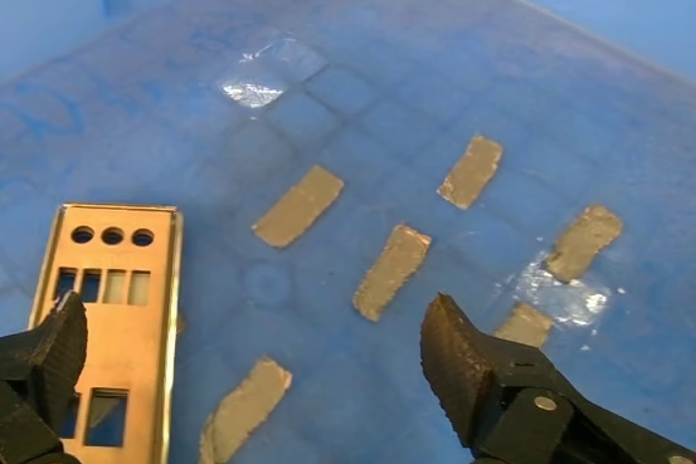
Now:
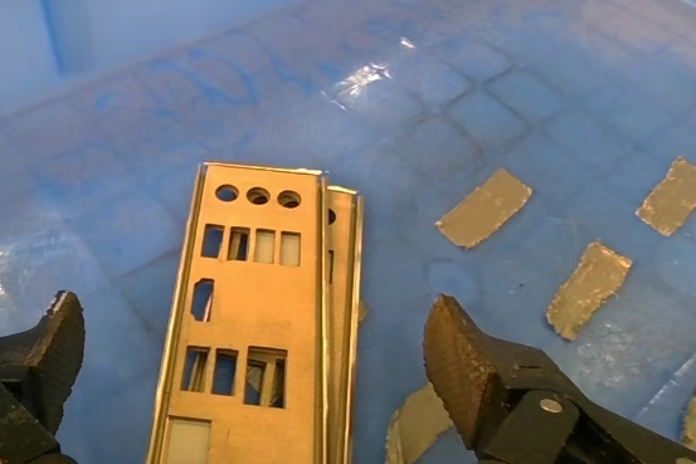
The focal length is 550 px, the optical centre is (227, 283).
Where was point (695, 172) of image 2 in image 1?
[490, 146]
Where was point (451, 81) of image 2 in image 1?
[270, 85]
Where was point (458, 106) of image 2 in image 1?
[277, 109]
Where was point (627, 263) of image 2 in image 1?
[427, 240]
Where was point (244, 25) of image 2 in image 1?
[69, 53]
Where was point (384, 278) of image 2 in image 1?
[202, 288]
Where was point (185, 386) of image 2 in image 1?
hidden
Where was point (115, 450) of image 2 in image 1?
out of view
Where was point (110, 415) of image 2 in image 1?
out of view
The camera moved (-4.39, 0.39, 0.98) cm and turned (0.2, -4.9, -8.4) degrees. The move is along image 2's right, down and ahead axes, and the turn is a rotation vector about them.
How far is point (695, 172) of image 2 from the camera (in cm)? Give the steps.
In image 1: (490, 146)
Lens distortion: small
Corrected for the turn = (490, 146) rotated by (-0.2, 4.9, 8.4) degrees = (568, 187)
Disparity in x = 568 - 695 = -127 px
Pixels from centre = 568 - 227 = 341 px
Depth = (focal length * move right - pixels from centre * move ahead) / disparity = (550 * (-4.39) - 341 * 0.98) / (-127) = (-2414.5 - 334.18) / (-127) = -2748.68 / (-127) = 21.6 cm
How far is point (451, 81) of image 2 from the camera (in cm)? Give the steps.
In image 1: (270, 85)
Lens distortion: small
Corrected for the turn = (270, 85) rotated by (-0.2, 4.9, 8.4) degrees = (346, 97)
Disparity in x = 346 - 451 = -105 px
Pixels from centre = 346 - 227 = 119 px
Depth = (focal length * move right - pixels from centre * move ahead) / disparity = (550 * (-4.39) - 119 * 0.98) / (-105) = (-2414.5 - 116.62) / (-105) = -2531.12 / (-105) = 24.1 cm
